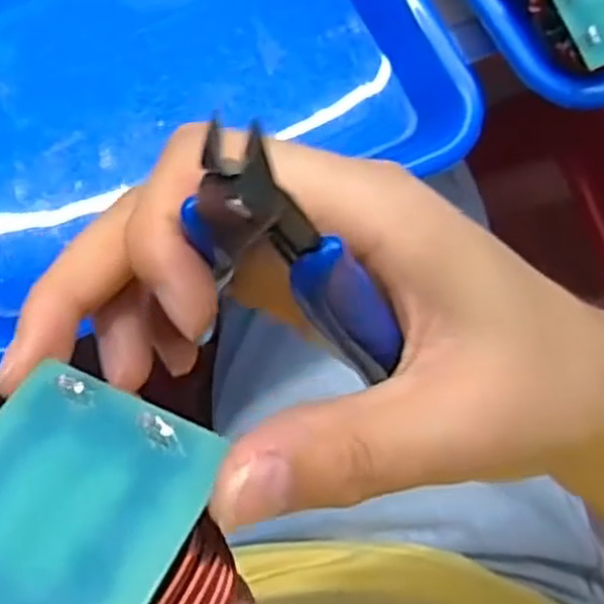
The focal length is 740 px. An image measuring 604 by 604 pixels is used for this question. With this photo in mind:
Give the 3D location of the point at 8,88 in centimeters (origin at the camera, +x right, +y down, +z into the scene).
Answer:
(-13.6, -9.9, 31.5)

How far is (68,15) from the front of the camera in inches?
12.79

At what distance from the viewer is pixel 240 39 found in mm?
338

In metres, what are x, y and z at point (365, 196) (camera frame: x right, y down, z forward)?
(0.011, -0.020, 0.142)

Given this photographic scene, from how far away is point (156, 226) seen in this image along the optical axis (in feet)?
0.436

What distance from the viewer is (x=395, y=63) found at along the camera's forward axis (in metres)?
0.343

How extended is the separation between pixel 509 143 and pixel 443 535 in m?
0.432

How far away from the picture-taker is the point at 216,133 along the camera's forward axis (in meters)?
0.142

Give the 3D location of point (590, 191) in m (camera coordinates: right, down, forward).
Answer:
(0.235, -0.101, 0.687)

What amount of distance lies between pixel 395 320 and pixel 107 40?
244 millimetres

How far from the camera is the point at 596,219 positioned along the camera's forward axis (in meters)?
0.693

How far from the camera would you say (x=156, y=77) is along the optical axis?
33.0cm

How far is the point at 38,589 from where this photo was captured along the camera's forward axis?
0.379ft

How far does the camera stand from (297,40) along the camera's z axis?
1.122ft
